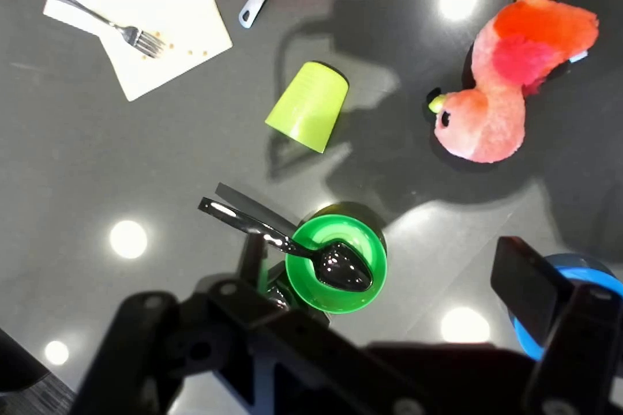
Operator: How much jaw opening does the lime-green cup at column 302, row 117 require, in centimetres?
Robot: About 6.7 centimetres.
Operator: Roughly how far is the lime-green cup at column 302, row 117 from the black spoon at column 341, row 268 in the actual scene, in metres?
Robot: About 0.191 metres.
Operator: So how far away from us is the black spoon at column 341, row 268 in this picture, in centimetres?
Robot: About 52.1 centimetres.
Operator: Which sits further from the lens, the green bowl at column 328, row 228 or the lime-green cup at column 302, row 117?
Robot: The green bowl.
